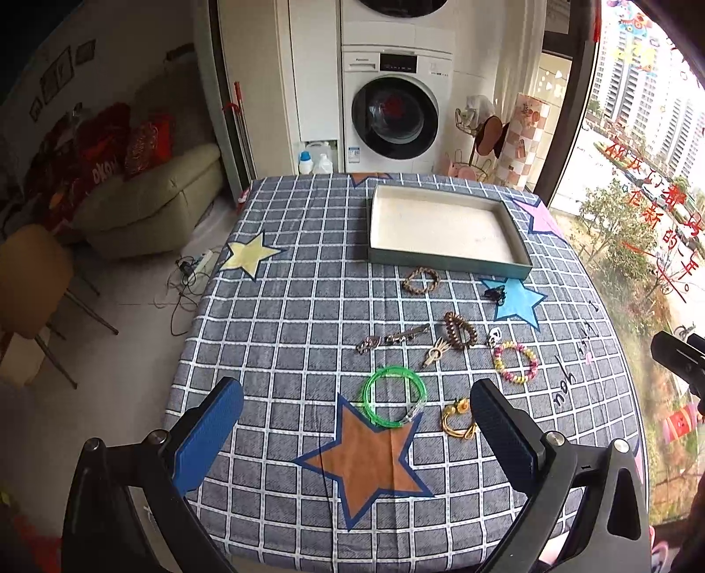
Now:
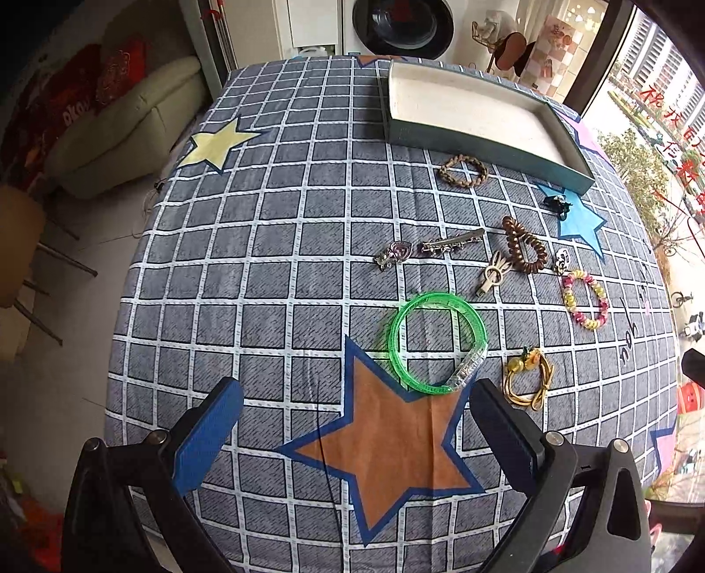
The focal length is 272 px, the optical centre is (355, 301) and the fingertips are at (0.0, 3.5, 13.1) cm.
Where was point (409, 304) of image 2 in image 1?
[377, 374]
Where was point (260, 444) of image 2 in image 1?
[281, 457]
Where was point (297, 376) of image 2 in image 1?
[307, 416]
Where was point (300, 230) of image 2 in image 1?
[310, 327]
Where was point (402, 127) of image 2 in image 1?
[378, 253]
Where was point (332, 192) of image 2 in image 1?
[331, 302]
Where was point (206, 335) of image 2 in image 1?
[249, 390]
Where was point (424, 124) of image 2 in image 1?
[393, 250]
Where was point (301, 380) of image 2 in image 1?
[310, 418]
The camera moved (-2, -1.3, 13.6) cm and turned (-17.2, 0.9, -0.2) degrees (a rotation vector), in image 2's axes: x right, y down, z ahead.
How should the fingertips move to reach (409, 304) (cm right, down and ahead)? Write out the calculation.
Match in image 1: (377, 374)
Lens distortion: small
Corrected for the turn = (377, 374) rotated by (17.2, -0.9, 0.2) degrees = (372, 291)
Parallax in x = 372 - 409 = -37 px
Pixels from centre = 372 - 355 = 17 px
Depth = (focal length × move right - pixels from centre × move ahead) / parallax = (272 × (-2) - 17 × 13.6) / (-37) = (-544 - 231.2) / (-37) = -775.2 / (-37) = 21.0 cm
Right of the camera = (x - centre x) × depth / focal length = (409 - 355) × 21.0 / 272 = 4.2 cm
Down from the camera = (y - centre y) × depth / focal length = (304 - 301) × 21.0 / 272 = 0.2 cm
Offset = (right, down, depth) - fingertips = (4.2, 0.2, 21.0) - (0.0, 3.5, 13.1) = (4.2, -3.3, 7.9) cm
If I closed now, would that point be between the fingertips? no
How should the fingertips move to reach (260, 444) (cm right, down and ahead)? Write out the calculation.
Match in image 1: (281, 457)
Lens distortion: too large to triangulate
Estimated depth ≈ 17.2 cm
Right of the camera ≈ -7.0 cm
Down from the camera ≈ 10.5 cm
Offset = (right, down, depth) - fingertips = (-7.0, 10.5, 17.2) - (0.0, 3.5, 13.1) = (-7.0, 7.0, 4.1) cm
If I closed now, would that point be between the fingertips? no
